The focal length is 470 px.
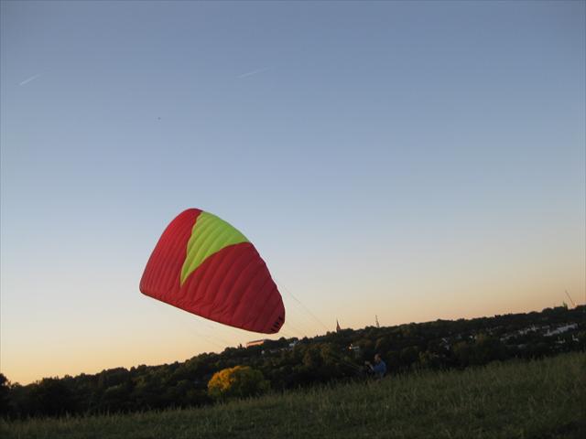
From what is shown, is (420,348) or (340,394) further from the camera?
(420,348)

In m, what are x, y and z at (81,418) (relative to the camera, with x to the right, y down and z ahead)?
(-5.47, 5.14, 12.05)

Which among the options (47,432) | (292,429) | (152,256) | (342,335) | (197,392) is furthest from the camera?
(342,335)

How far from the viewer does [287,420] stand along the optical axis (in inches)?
346

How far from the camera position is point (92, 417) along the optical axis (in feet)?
38.8

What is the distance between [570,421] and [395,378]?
7110 millimetres

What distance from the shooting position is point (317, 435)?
7.30 m

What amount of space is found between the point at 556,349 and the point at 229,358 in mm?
31754

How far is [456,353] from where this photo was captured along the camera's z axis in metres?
35.8

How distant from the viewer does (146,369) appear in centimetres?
5547

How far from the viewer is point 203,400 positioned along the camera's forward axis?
2845cm

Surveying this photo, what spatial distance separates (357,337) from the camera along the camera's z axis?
167 feet

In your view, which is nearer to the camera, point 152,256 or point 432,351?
point 152,256

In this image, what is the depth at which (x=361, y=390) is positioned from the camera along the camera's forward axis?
11.7m

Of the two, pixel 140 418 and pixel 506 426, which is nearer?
pixel 506 426

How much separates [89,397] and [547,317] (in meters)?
59.3

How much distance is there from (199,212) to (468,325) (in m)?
59.6

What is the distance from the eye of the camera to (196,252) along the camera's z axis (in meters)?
12.0

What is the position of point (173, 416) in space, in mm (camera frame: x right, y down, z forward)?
(-2776, 4584, 10844)

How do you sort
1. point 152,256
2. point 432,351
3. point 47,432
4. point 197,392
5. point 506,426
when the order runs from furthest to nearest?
point 432,351 > point 197,392 > point 152,256 > point 47,432 > point 506,426

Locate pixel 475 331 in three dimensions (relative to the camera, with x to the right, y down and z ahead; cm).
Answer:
(2298, 1411, 5872)

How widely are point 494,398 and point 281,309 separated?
536 cm

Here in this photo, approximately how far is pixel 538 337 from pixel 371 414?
43062 mm
